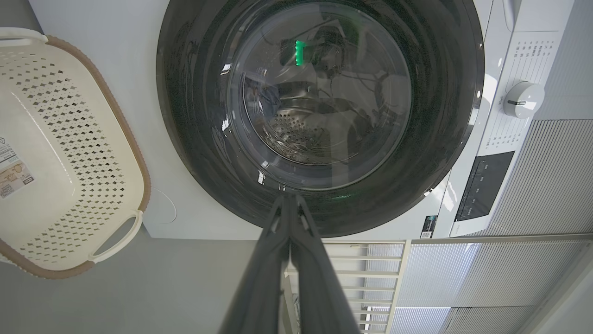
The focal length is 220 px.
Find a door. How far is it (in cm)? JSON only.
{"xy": [194, 139], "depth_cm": 34.4}
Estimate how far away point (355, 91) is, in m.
0.34
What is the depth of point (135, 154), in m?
0.38
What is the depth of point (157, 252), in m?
0.57
